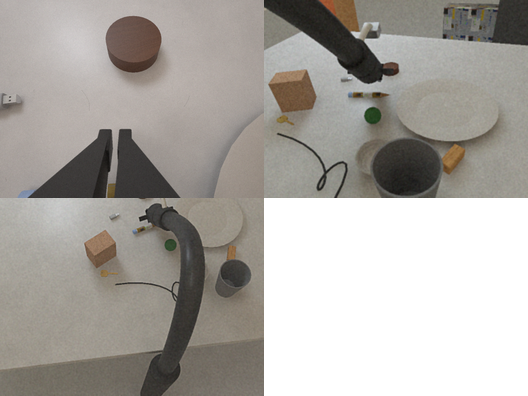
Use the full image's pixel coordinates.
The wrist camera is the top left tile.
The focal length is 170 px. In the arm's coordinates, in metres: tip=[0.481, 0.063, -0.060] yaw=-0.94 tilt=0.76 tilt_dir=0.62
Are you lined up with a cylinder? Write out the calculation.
Cylinder: at (133, 43)
Spot straight below the gripper: (118, 143)
Error right in the picture ≈ 0.015 m
Error up in the picture ≈ 0.092 m
Picture right, in the arm's axes = (cos(yaw), sin(yaw)) = (cos(-0.94), sin(-0.94)) = (0.590, -0.808)
Picture up, in the arm's axes = (-sin(yaw), cos(yaw)) = (0.808, 0.590)
Move = error right × picture right + error up × picture up = 0.015 × (0.590, -0.808) + 0.092 × (0.808, 0.590) = (0.083, 0.042) m
Goal = tip + move = (0.481, 0.063) + (0.083, 0.042) = (0.564, 0.105) m
Distance to move = √(0.083² + 0.042²) = 0.093 m
Lined up (within 0.02 m)? 0.093 ≥ 0.02, so no
